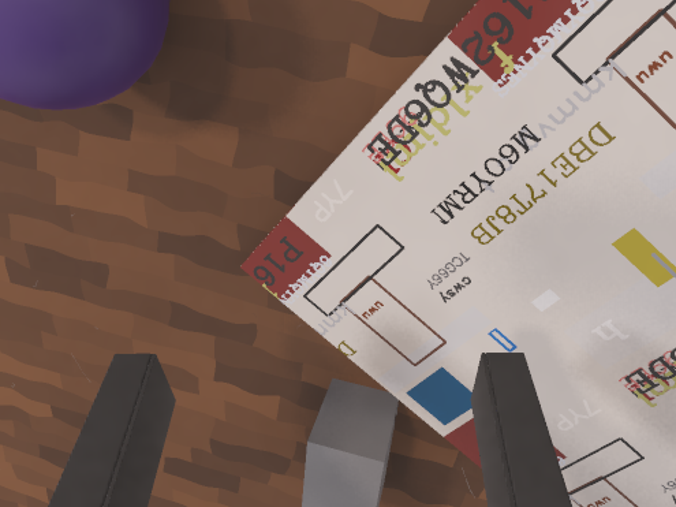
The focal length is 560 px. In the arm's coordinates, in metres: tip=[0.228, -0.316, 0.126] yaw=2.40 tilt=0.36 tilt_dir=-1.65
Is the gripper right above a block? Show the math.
Block: at (347, 462)
Spot straight below the gripper: (364, 274)
Error right in the image ~ -0.001 m
Error up in the image ~ -0.058 m
Image right, in the arm's axes = (cos(yaw), sin(yaw)) = (cos(2.40), sin(2.40)) = (-0.737, 0.675)
Image up, in the arm's axes = (-sin(yaw), cos(yaw)) = (-0.675, -0.737)
Move = error right * image right + error up * image up = -0.001 * (-0.737, 0.675) + (-0.058) * (-0.675, -0.737) = (0.040, 0.042) m
Target = tip + move = (0.228, -0.316) + (0.040, 0.042) = (0.268, -0.274) m
Distance to move = sqrt(0.040**2 + 0.042**2) = 0.058 m
Lined up (within 0.02 m)? 0.058 >= 0.02, so no
